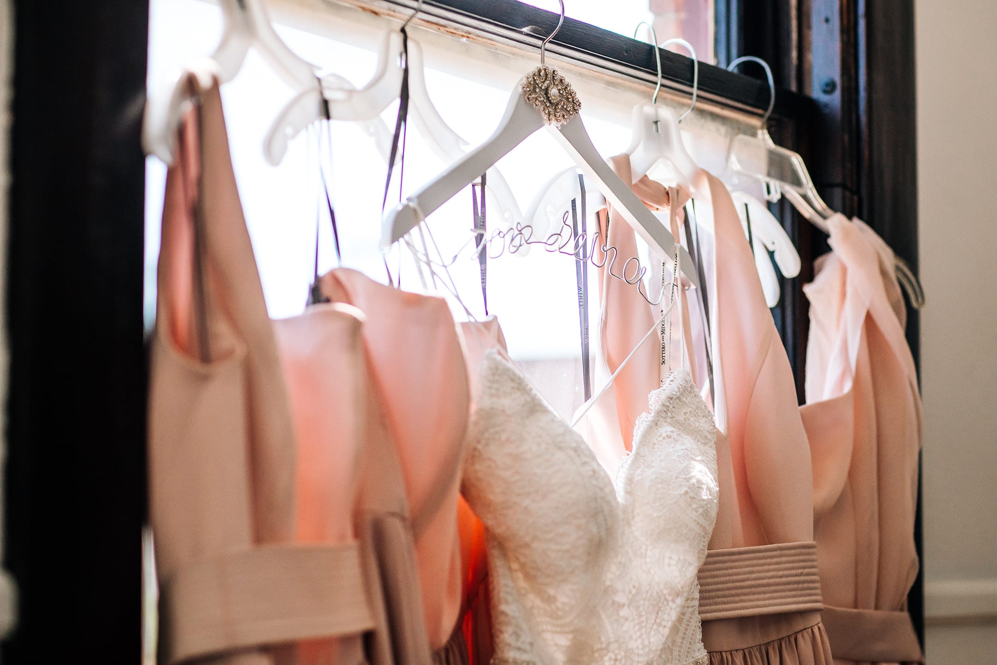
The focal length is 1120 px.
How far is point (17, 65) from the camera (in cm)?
85.7
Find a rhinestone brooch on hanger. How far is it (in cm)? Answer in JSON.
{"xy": [550, 95], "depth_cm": 114.6}
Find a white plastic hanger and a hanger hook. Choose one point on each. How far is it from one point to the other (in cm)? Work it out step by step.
White plastic hanger: pixel (793, 179), depth ≈ 143.1 cm
Hanger hook: pixel (693, 72), depth ≈ 138.4 cm
Offset in the image plane ≈ 18.6 cm
Depth offset = 143.1 - 138.4 = 4.7 cm
Straight-line distance = sqrt(offset in the image plane^2 + depth offset^2) = sqrt(18.6^2 + 4.7^2) = 19.2 cm
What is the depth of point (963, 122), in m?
1.787
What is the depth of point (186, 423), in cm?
88.6
